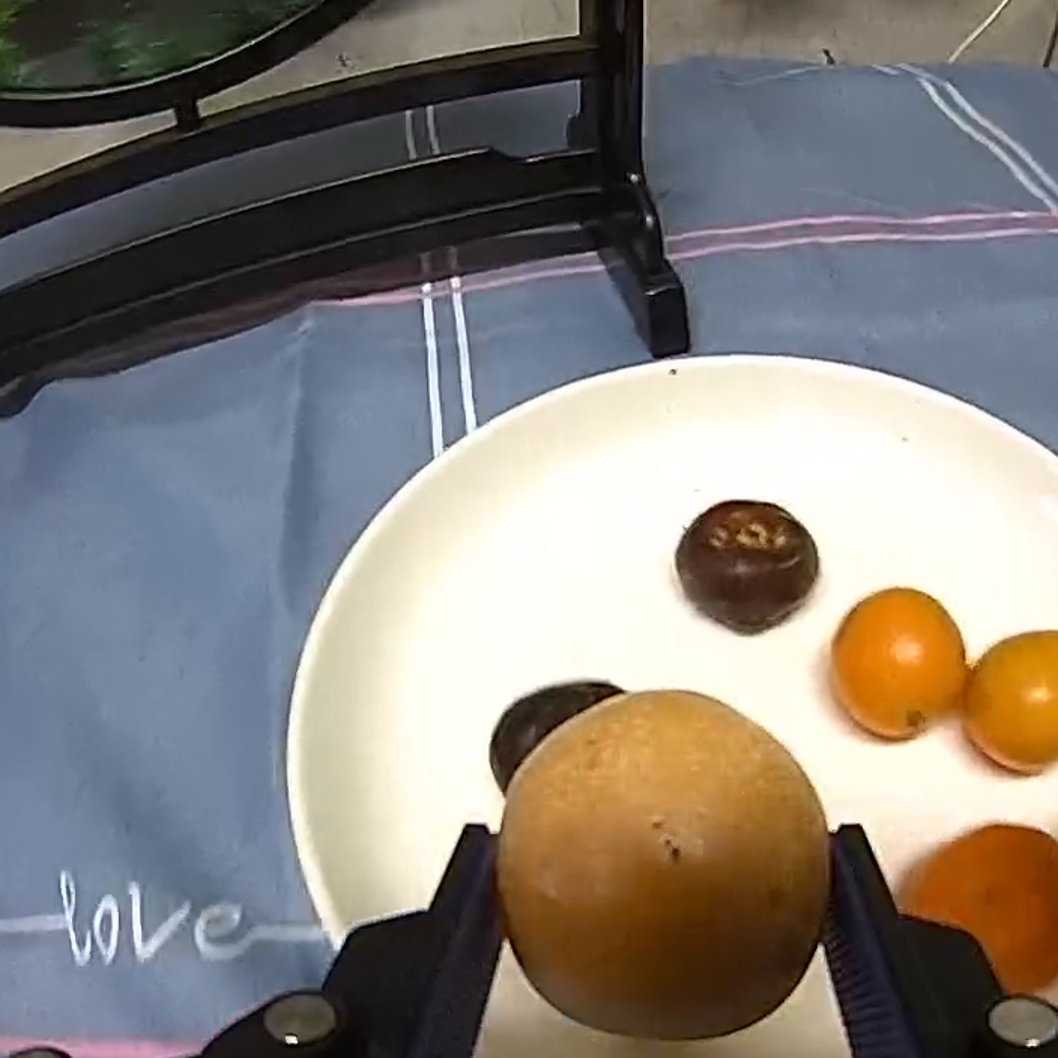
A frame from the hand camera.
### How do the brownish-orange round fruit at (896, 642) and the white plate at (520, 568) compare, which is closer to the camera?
brownish-orange round fruit

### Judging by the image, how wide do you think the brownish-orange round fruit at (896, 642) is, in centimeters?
3.7

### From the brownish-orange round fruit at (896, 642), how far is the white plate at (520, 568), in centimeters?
11.6

